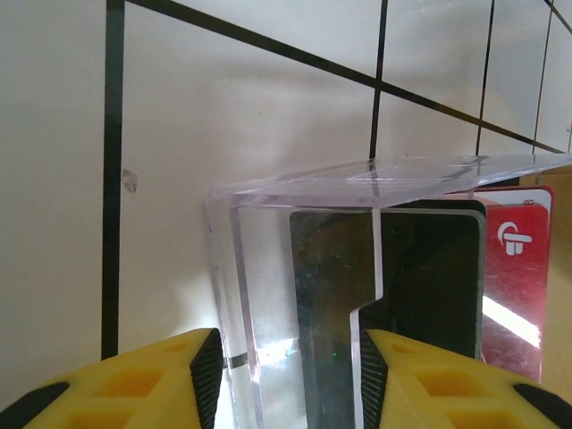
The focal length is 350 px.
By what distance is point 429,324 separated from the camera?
0.097 m

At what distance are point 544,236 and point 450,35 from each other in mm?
121

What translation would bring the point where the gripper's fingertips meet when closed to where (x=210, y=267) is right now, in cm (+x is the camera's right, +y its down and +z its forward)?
(-2.3, -1.9, 1.1)

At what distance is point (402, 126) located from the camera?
0.158m

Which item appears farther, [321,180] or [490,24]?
[490,24]

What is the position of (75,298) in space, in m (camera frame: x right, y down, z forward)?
(-0.049, 0.019, 0.083)

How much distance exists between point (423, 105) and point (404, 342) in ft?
0.408

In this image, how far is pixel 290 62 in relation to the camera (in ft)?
0.375

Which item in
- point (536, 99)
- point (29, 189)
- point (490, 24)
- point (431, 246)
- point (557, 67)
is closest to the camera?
point (29, 189)

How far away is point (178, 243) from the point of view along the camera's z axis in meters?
0.097

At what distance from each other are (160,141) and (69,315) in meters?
0.047

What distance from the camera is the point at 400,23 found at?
14.9cm

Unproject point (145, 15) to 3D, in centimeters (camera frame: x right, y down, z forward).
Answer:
(-3.4, -4.9, 8.5)

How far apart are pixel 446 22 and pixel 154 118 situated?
0.510 feet

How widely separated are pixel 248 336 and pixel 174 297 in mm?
31

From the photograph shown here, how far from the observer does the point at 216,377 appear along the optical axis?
0.303 ft

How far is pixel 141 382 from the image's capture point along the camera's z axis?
7.1 cm

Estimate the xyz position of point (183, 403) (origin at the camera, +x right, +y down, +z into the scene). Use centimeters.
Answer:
(-1.9, 3.5, 6.6)

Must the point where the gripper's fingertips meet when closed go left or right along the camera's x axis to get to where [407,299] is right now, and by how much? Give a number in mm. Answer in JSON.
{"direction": "right", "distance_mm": 33}

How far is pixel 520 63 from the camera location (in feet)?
0.775

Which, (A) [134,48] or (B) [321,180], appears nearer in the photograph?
(A) [134,48]

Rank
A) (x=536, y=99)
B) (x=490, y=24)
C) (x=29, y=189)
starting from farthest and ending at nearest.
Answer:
(x=536, y=99), (x=490, y=24), (x=29, y=189)

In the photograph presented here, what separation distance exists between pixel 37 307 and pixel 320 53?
111mm

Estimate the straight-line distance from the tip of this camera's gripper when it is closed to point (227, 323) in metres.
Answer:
0.026

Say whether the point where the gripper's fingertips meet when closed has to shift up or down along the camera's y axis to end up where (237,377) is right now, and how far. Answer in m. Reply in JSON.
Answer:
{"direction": "down", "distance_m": 0.019}

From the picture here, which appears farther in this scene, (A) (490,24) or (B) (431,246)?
(A) (490,24)

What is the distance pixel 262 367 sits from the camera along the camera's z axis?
0.398 ft
